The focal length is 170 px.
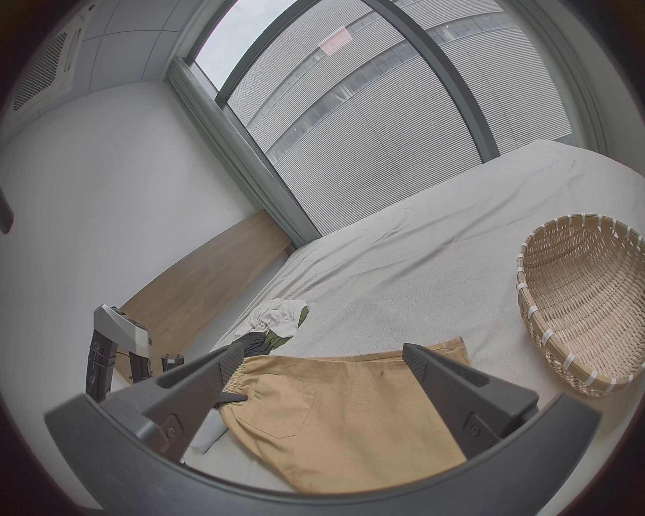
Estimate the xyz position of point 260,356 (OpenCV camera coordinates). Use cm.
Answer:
(-14.2, 22.8, 36.1)

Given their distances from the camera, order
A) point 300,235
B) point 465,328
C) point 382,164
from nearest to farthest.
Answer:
point 465,328 < point 382,164 < point 300,235

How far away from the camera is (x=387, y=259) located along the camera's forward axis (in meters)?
0.534

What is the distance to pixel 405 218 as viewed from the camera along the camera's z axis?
0.710 meters

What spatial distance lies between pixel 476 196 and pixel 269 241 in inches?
52.41

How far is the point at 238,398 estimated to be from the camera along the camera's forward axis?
0.947 ft

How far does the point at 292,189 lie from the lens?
1.413 meters

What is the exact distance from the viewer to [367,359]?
11.02 inches

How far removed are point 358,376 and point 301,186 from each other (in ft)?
4.540

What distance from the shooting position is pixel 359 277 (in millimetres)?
549

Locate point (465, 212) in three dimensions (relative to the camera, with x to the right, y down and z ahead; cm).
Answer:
(46.3, -14.7, 45.3)

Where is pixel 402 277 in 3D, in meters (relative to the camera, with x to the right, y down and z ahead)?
(0.210, 0.048, 0.423)

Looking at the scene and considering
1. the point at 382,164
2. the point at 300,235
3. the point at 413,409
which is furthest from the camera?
the point at 300,235

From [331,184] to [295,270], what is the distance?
0.711 m

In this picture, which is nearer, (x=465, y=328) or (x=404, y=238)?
(x=465, y=328)

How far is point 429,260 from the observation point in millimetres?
404

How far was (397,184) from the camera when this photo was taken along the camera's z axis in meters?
1.065

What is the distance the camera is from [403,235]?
0.593 meters

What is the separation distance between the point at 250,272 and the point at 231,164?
0.937 meters

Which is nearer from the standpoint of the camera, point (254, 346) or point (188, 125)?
point (254, 346)

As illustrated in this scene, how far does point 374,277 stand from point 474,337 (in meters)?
0.321

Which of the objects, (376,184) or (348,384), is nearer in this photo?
(348,384)

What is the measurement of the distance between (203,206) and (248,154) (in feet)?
1.745
